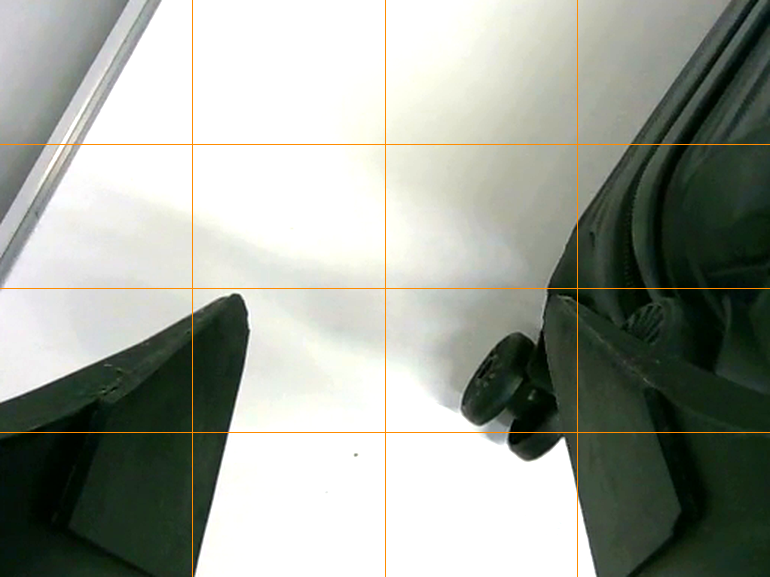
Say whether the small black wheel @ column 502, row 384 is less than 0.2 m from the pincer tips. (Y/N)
Y

